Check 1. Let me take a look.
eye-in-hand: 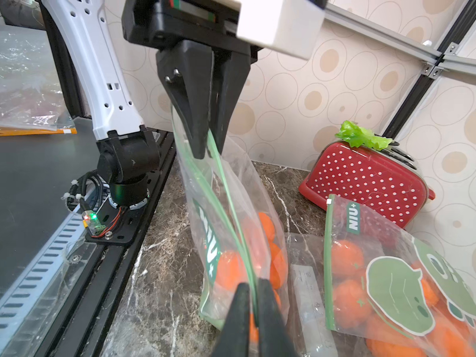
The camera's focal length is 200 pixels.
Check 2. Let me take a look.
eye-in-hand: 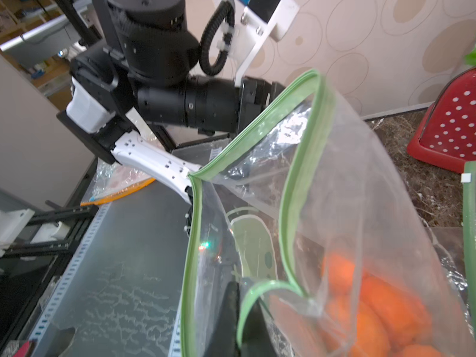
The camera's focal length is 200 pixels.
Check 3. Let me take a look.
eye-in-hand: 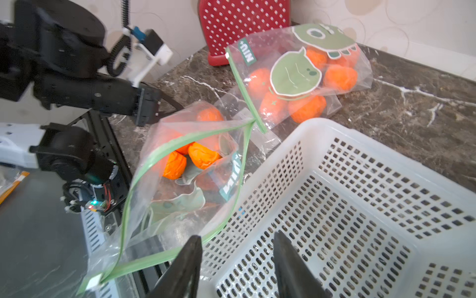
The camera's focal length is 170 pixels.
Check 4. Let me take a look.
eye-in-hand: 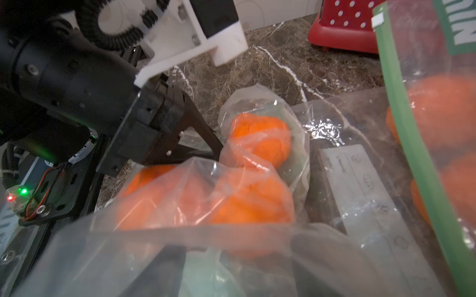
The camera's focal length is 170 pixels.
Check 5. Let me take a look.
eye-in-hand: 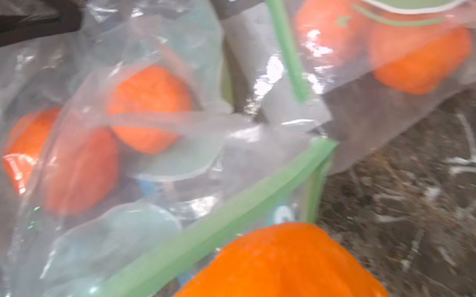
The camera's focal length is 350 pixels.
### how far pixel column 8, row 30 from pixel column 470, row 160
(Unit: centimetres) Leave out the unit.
36.7

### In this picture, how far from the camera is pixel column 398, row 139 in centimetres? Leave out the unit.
28.7

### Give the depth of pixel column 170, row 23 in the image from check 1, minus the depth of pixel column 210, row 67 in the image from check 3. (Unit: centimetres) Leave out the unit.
-45.6

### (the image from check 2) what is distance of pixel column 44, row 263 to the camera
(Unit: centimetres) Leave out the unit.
60.1

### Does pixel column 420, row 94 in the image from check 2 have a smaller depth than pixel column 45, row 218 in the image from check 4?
No

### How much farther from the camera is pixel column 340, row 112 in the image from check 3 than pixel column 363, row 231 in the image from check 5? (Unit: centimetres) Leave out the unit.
12.6

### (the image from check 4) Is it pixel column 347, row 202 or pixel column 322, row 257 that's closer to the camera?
pixel column 322, row 257

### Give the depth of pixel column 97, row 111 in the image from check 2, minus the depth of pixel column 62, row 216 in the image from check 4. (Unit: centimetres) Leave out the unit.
4.0

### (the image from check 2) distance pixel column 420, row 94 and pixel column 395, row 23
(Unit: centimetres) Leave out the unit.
21.7

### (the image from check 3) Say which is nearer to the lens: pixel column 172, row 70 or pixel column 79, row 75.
pixel column 79, row 75

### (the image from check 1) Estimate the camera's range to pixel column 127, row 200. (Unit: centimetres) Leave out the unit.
39.4

